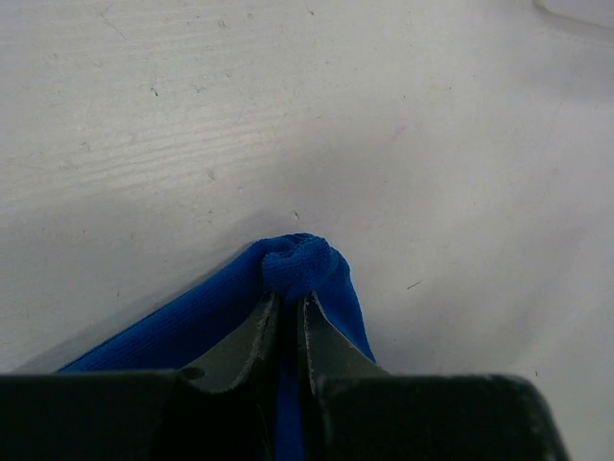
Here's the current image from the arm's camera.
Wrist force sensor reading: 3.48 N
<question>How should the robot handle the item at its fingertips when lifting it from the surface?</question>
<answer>Pinch the raised fold firmly and lift it slowly so that it does not slip out of the grip.</answer>
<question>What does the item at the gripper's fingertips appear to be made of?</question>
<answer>Soft fabric</answer>
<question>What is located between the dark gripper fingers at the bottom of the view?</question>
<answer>Part of the blue item</answer>
<question>How far does the blue towel @ (298, 264) lie from the point of view of this shot?</question>
<answer>About 13.9 centimeters from the camera.</answer>
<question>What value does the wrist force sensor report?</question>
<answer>3.48 N</answer>
